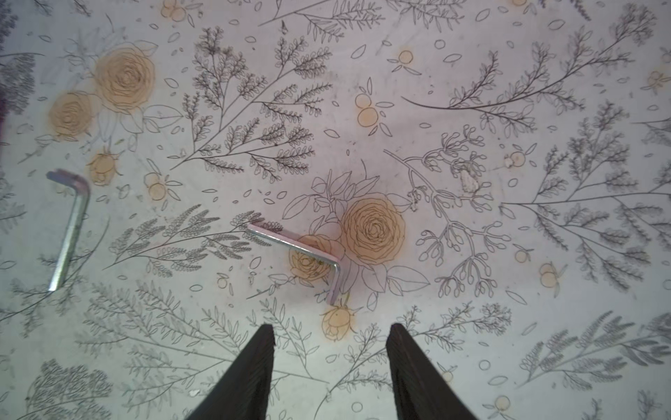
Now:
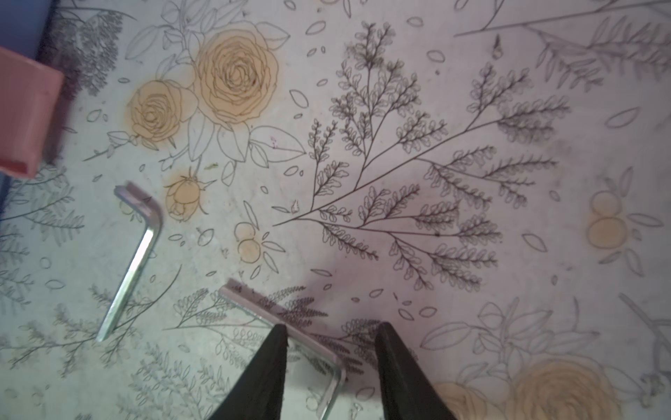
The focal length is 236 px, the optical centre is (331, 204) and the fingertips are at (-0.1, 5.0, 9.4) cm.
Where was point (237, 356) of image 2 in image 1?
[163, 268]
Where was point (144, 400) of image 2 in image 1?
[97, 329]
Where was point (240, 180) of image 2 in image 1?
[141, 145]
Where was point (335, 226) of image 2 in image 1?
[212, 158]
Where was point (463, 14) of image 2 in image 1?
[261, 12]
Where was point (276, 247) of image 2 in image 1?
[176, 183]
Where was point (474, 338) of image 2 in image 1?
[312, 202]
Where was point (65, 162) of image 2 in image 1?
[3, 168]
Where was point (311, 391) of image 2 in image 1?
[220, 274]
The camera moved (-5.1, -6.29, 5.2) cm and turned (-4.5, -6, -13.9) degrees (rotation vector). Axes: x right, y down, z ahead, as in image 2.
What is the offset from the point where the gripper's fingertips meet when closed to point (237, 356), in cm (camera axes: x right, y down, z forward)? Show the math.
Match in image 1: (163, 268)
Lens distortion: small
Corrected for the turn = (163, 268) rotated by (4.5, 6, 13.9) degrees = (192, 209)
Parallax in y = 209 − 356 = -147 px
Pixels from centre = 209 − 204 = 5 px
Depth = (focal length × move down − pixels from centre × move ahead) / parallax = (236 × (-6.29) − 5 × 5.2) / (-147) = (-1484.44 − 26) / (-147) = -1510.44 / (-147) = 10.3 cm
Right of the camera ≈ -4.1 cm
Down from the camera ≈ 6.2 cm
Offset = (right, down, depth) − fingertips = (-4.1, 6.2, 10.3) − (-0.1, 5.0, 9.4) = (-4.0, 1.2, 0.9) cm
If I closed now, would that point be between the fingertips? maybe
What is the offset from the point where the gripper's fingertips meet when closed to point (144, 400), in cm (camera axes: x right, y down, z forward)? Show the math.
Match in image 1: (97, 329)
Lens distortion: small
Corrected for the turn = (97, 329) rotated by (4.5, 6, 13.9) degrees = (129, 247)
Parallax in y = 247 − 400 = -153 px
Pixels from centre = 247 − 204 = 43 px
Depth = (focal length × move down − pixels from centre × move ahead) / parallax = (236 × (-6.29) − 43 × 5.2) / (-153) = (-1484.44 − 223.6) / (-153) = -1708.04 / (-153) = 11.2 cm
Right of the camera ≈ -9.0 cm
Down from the camera ≈ 8.8 cm
Offset = (right, down, depth) − fingertips = (-9.0, 8.8, 11.2) − (-0.1, 5.0, 9.4) = (-8.9, 3.8, 1.8) cm
If I closed now, would that point be between the fingertips? no
